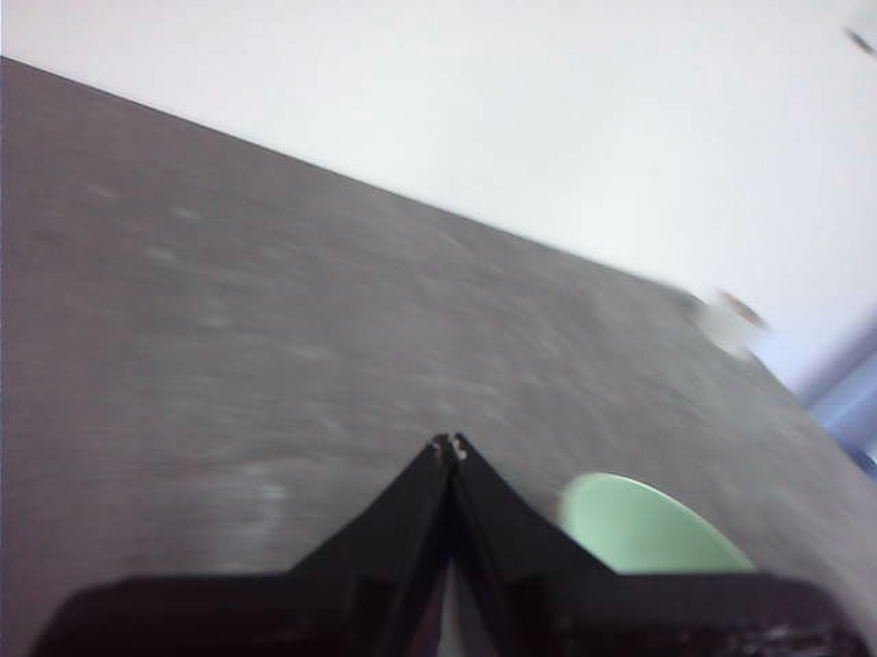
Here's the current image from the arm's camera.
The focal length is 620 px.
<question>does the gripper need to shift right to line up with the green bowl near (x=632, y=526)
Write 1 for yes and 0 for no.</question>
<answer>1</answer>
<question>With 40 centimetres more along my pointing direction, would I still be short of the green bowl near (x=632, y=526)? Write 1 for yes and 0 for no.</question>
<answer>0</answer>
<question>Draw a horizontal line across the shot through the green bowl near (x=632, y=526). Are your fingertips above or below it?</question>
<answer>above</answer>
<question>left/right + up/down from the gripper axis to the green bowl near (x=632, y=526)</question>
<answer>right by 11.7 centimetres; down by 18.5 centimetres</answer>
